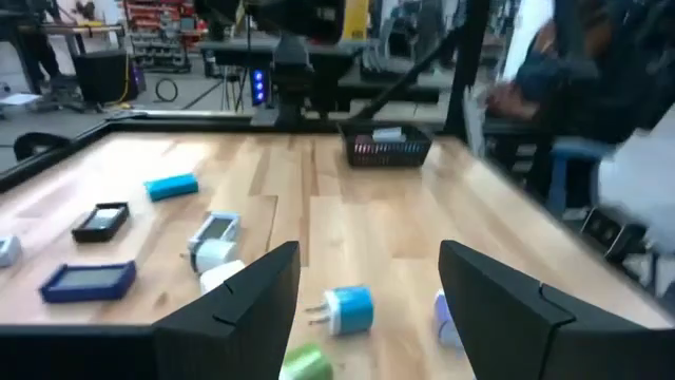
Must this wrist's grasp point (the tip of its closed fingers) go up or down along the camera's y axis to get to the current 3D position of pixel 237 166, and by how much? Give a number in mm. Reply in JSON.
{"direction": "up", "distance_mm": 63}

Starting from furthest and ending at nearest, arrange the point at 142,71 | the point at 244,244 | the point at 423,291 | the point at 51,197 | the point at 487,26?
the point at 142,71 > the point at 487,26 > the point at 51,197 > the point at 244,244 > the point at 423,291

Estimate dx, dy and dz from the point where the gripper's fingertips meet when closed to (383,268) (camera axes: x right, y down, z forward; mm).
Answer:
(33, 57, 236)

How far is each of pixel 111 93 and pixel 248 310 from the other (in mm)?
4335

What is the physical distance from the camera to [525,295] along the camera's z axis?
69 mm

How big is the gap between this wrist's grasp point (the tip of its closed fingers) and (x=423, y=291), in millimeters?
231

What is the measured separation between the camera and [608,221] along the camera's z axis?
360mm

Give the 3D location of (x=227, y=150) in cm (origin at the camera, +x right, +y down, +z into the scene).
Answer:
(-20.8, -7.8, 62.5)

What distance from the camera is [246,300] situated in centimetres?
6.6

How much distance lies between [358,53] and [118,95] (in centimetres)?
351.4

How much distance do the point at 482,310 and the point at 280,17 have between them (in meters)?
0.385

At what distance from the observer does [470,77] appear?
27.50 inches

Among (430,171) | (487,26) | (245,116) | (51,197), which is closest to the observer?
(51,197)

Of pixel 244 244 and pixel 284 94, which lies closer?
pixel 244 244

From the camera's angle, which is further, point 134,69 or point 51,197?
point 134,69

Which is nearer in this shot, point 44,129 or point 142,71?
point 44,129

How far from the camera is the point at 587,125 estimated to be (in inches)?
30.06

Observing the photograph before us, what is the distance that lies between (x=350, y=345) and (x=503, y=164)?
2.181 feet

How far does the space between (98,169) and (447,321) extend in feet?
1.804

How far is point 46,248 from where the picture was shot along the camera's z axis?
1.147ft

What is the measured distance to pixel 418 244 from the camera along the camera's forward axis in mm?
387

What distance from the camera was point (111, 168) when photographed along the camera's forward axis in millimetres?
535

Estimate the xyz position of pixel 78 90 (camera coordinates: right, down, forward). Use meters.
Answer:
(-2.794, -1.096, 3.604)

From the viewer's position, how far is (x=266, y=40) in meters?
1.026

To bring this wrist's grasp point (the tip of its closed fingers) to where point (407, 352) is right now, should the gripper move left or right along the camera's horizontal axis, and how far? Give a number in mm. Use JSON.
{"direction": "right", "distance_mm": 41}

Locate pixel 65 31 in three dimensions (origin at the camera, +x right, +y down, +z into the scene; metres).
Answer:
(-2.892, -1.704, 3.560)

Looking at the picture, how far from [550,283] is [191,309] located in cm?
36.5
